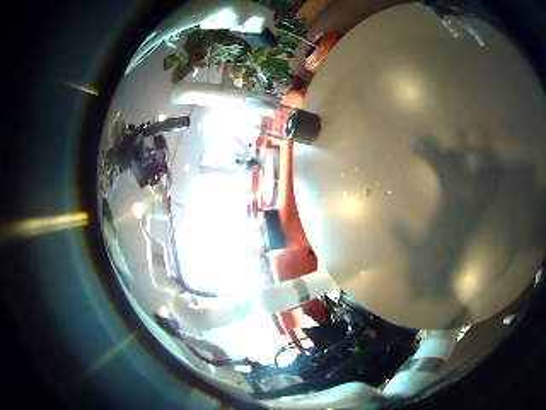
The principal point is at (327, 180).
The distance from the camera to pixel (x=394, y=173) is 214 mm.
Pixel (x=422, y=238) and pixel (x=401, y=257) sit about 54 mm from each other.
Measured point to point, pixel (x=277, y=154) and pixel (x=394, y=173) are 2916 mm apart.
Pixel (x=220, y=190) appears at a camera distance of 4008 mm.
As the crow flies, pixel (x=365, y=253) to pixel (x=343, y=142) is 273 mm.
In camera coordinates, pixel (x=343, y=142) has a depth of 325 mm.
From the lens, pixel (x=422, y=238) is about 165 mm away.
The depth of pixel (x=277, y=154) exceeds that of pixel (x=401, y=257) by 2583 mm.
